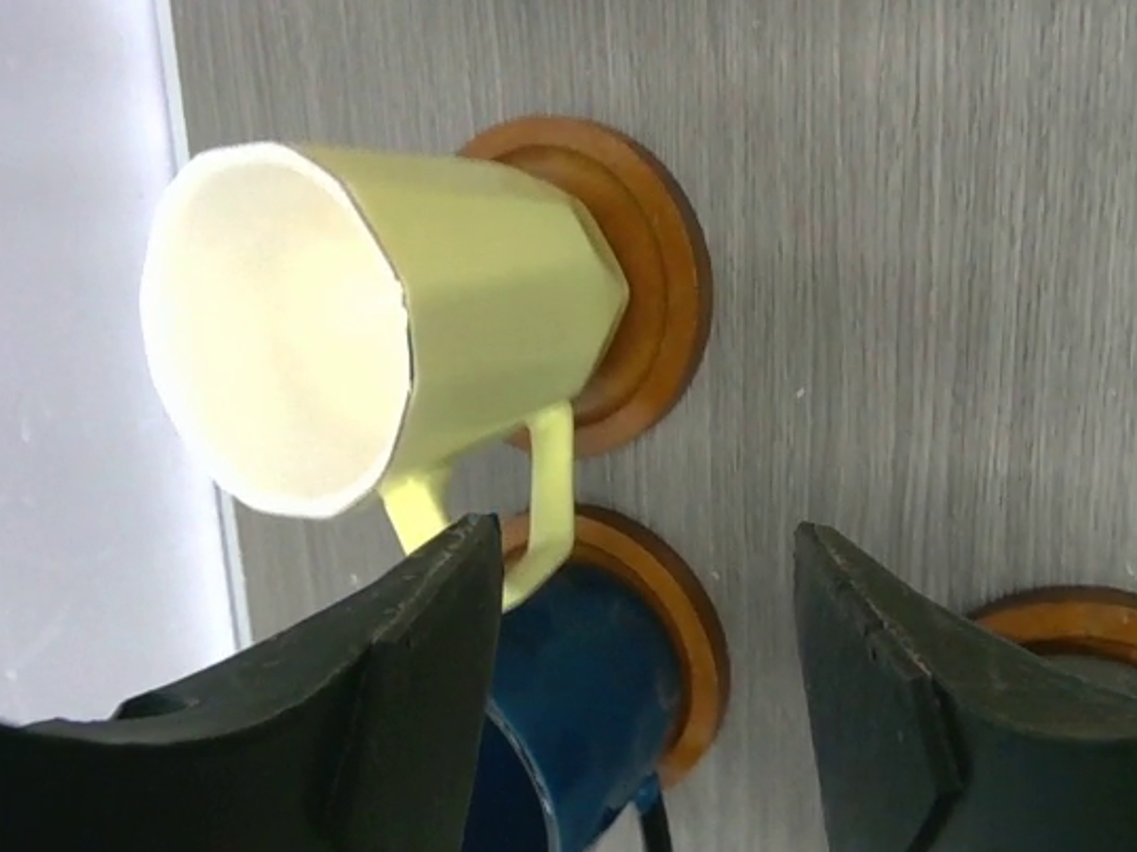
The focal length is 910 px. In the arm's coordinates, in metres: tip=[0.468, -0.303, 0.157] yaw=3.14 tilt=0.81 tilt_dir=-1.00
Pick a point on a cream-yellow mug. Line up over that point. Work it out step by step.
Cream-yellow mug: pixel (382, 294)
Where the gripper would land: (882, 403)
Error right in the picture: about -0.065 m
Error up in the picture: about 0.037 m
Picture right, in the arm's axes = (cos(yaw), sin(yaw)) = (cos(3.14), sin(3.14)) = (-1.000, 0.002)
Picture up, in the arm's axes = (-sin(yaw), cos(yaw)) = (-0.002, -1.000)
Move = error right * picture right + error up * picture up = -0.065 * (-1.000, 0.002) + 0.037 * (-0.002, -1.000) = (0.065, -0.037) m
Goal = tip + move = (0.468, -0.303) + (0.065, -0.037) = (0.533, -0.340) m
Length of the move = sqrt(0.065^2 + (-0.037)^2) = 0.075 m
Lined up already (within 0.02 m)? 0.075 >= 0.02, so no
